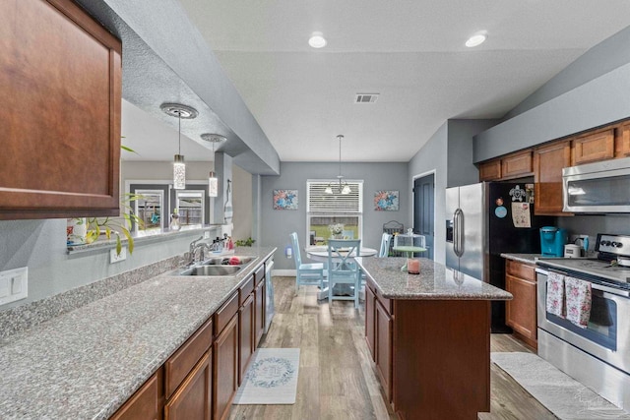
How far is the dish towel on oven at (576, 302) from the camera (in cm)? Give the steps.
Edges: (578, 278), (578, 326)
Real span ≈ 36.7 cm
Span in pixels = 326 - 278 = 48 px
Focal length ≈ 310 px
Distance from the camera = focal length · real span / span in pixels = 310 · 36.7 / 48 = 237.0 cm
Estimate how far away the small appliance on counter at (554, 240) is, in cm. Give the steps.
Edges: (553, 226), (553, 257)
Real span ≈ 31.6 cm
Span in pixels = 257 - 226 = 31 px
Distance from the camera = focal length · real span / span in pixels = 310 · 31.6 / 31 = 316.0 cm
